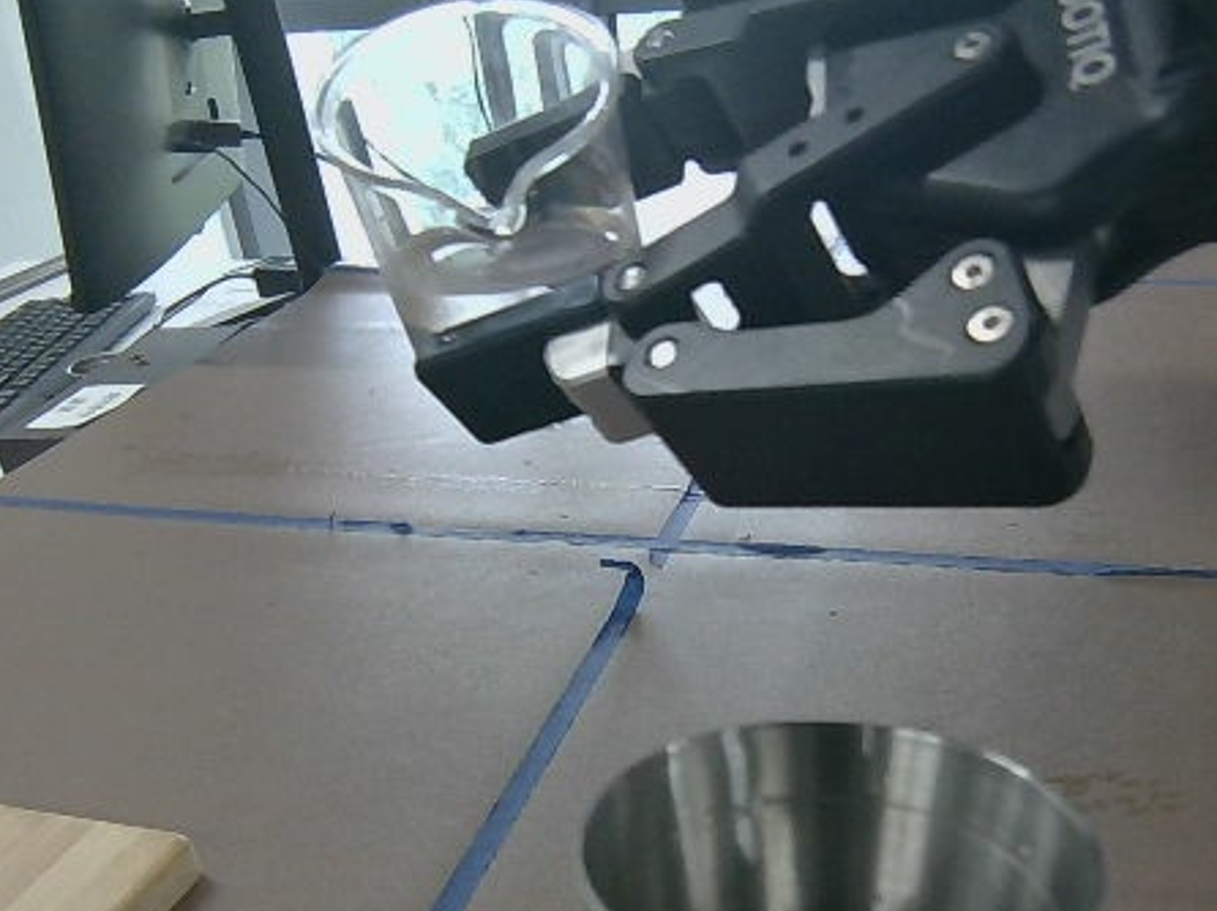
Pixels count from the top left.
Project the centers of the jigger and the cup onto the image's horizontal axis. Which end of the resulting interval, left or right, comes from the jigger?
right
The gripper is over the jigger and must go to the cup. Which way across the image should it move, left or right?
left
